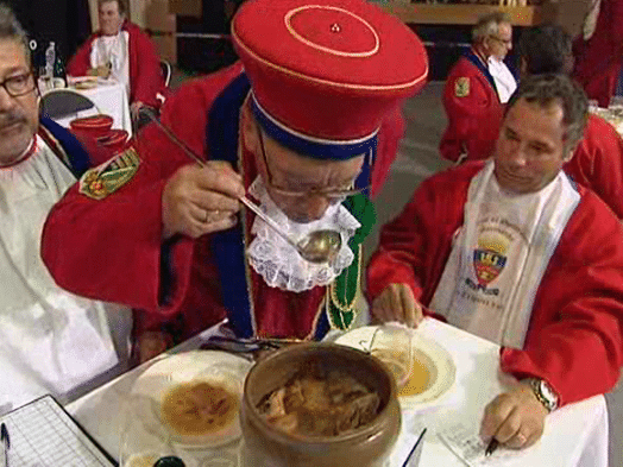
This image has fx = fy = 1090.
1. Compare the depth of the white plate at x=423, y=354 and the black eyeglasses at x=310, y=191. Which is farther? Return JSON.
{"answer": "white plate"}
2. Which lies at the greater depth: the white apron at x=27, y=294 or the silver ladle? Return JSON.
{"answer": "white apron"}
3. Distance, the white apron at x=27, y=294 to the black eyeglasses at x=310, y=191 in meters? Return JSON.
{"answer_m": 0.70}
